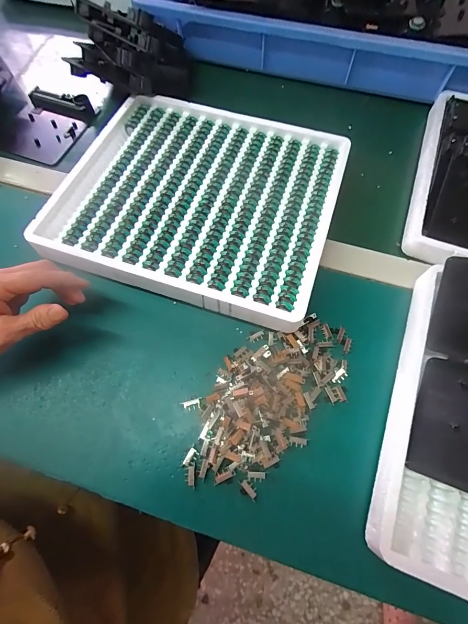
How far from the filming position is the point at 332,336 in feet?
1.143

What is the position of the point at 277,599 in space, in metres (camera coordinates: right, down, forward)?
(0.118, 0.777, 0.862)

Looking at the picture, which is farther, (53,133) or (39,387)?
(53,133)

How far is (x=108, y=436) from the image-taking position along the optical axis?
0.315m

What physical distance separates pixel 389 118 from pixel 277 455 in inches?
20.21

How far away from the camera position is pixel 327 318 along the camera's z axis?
1.163 ft

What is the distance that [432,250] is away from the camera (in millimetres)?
364

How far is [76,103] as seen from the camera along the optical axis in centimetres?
49.4

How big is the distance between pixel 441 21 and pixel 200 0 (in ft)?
1.103

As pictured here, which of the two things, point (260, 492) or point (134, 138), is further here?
point (134, 138)

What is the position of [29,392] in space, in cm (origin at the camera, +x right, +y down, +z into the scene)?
(-21.3, 8.4, 33.2)

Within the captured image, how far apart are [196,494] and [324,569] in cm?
12.5

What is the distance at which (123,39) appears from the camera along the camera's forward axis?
455 millimetres

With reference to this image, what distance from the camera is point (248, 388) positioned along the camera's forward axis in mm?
320

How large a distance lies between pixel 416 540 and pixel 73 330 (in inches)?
14.94

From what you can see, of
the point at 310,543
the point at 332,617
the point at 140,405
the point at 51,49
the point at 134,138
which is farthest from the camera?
the point at 332,617

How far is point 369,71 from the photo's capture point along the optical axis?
477 mm

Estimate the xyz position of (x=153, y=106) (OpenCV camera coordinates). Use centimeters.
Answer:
(-11.8, -30.0, 46.6)

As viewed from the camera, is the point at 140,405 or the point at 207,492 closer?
the point at 207,492

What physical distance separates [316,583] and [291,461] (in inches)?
33.86

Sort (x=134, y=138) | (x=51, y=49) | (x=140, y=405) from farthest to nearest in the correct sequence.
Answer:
(x=51, y=49)
(x=134, y=138)
(x=140, y=405)

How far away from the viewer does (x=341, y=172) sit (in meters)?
0.411

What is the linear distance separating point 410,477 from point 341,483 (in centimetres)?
6.1
